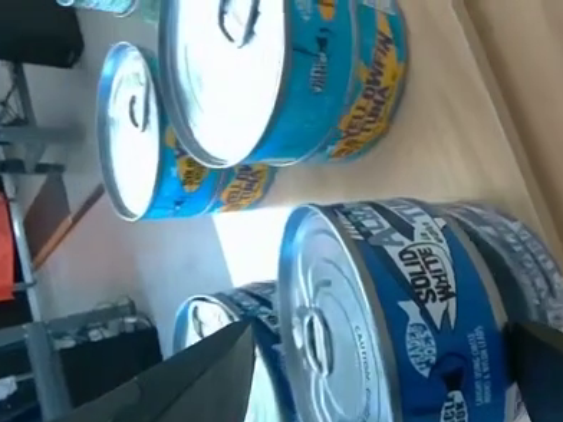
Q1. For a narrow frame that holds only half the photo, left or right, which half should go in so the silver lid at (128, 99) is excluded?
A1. right

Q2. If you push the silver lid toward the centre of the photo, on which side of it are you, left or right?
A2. left

